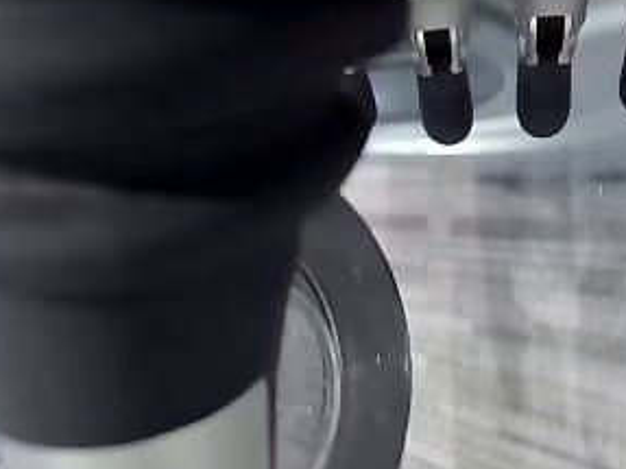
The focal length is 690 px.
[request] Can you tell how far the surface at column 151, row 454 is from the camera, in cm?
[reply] Roughly 9.7 cm from the viewpoint.
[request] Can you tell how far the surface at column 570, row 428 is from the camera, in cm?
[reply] Depth: 72.8 cm.
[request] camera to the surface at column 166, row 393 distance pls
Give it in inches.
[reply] 3.6 in from the camera.
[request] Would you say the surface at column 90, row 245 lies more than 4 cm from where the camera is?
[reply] yes
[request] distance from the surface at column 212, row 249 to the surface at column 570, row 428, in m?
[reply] approx 0.745 m
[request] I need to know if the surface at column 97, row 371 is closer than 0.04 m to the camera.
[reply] no
